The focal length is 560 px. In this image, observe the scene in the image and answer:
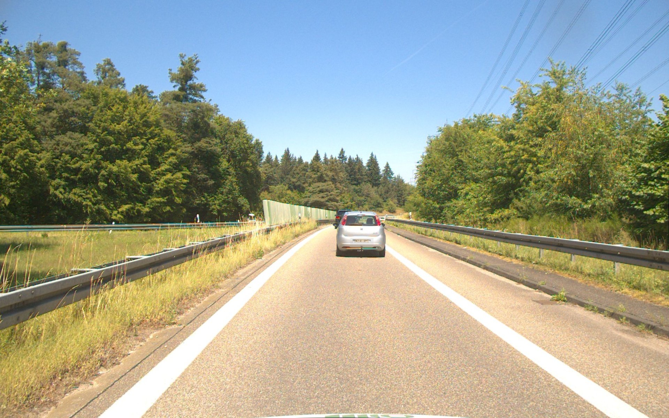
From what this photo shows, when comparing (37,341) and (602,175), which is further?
(602,175)

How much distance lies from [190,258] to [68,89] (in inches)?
2294

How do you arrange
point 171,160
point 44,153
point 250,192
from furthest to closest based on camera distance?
point 250,192 → point 171,160 → point 44,153

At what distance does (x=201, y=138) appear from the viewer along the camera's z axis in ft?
232

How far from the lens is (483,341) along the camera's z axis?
6793 millimetres

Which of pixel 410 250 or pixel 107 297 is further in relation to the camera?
pixel 410 250

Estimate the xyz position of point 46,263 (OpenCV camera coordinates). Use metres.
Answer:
(-10.09, 1.88, 19.33)

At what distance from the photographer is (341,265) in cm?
1582

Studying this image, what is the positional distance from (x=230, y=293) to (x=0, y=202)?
51.9 m

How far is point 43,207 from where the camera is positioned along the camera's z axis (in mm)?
61121

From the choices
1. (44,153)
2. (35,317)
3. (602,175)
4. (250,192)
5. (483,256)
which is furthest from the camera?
(250,192)

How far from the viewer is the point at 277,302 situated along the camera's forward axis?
9376 millimetres

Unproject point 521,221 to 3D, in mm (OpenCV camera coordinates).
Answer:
(10028, 846, 31158)

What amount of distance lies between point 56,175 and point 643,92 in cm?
5342

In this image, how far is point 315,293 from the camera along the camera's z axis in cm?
1047

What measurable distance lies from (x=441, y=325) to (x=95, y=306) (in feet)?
14.5

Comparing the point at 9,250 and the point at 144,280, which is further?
the point at 9,250

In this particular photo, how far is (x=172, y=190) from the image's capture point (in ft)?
206

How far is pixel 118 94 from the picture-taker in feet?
205

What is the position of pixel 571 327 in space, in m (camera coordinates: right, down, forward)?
(3.14, 1.58, 7.63)

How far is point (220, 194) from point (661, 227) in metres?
61.1

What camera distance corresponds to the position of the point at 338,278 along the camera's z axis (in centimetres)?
1280

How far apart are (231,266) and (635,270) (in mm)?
8530
